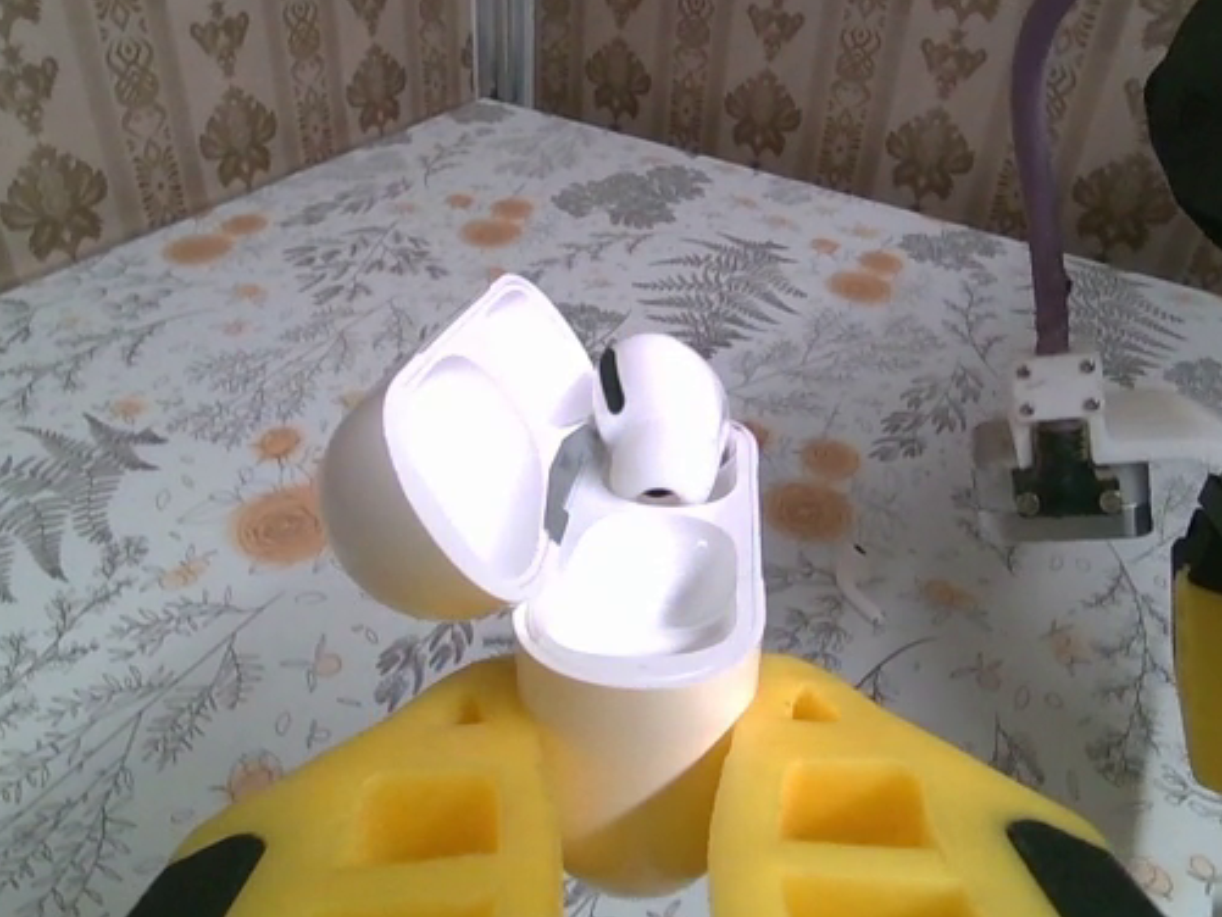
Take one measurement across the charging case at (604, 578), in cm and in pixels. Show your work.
True size ≈ 4.2 cm
Endpoints: (429, 342), (725, 740)
Size in pixels = √((725 − 429)² + (740 − 342)²) = 496 px
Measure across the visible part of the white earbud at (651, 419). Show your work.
True size ≈ 1.4 cm
Endpoints: (596, 419), (725, 419)
Size in pixels = 725 − 596 = 129 px
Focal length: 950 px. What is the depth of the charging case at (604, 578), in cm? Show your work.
Distance = focal length × true size ÷ size in pixels = 950 × 4.2 ÷ 496 = 8.0 cm
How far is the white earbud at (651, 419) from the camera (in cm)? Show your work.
Distance = focal length × true size ÷ size in pixels = 950 × 1.4 ÷ 129 = 10.3 cm
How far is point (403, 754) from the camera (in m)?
0.07
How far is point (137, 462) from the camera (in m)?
0.42
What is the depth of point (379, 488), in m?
0.07
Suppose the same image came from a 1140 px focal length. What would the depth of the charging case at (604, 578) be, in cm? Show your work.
Distance = focal length × true size ÷ size in pixels = 1140 × 4.2 ÷ 496 = 9.7 cm
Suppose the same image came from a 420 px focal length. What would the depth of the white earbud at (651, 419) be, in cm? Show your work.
Distance = focal length × true size ÷ size in pixels = 420 × 1.4 ÷ 129 = 4.6 cm
